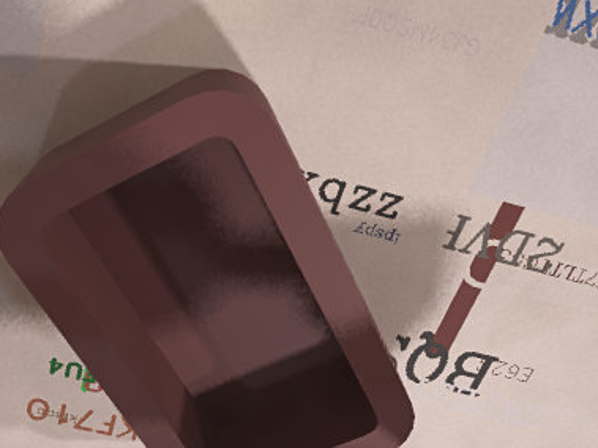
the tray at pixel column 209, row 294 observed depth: 13.9 cm
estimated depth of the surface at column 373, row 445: 13.8 cm
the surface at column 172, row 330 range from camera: 14.2 cm
